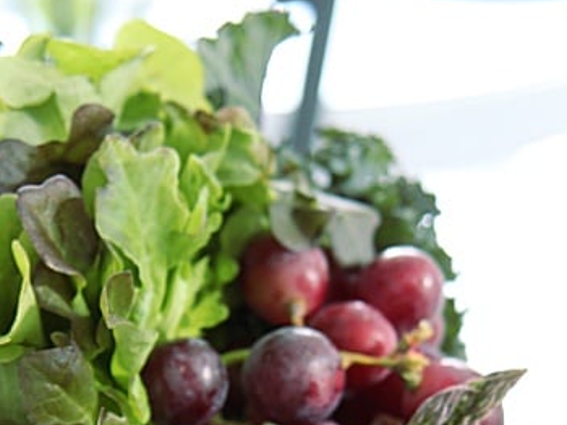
**Question:** Distance of the bunch of grapes at (x=316, y=383) from the lens?
**Answer:** 35.9 inches

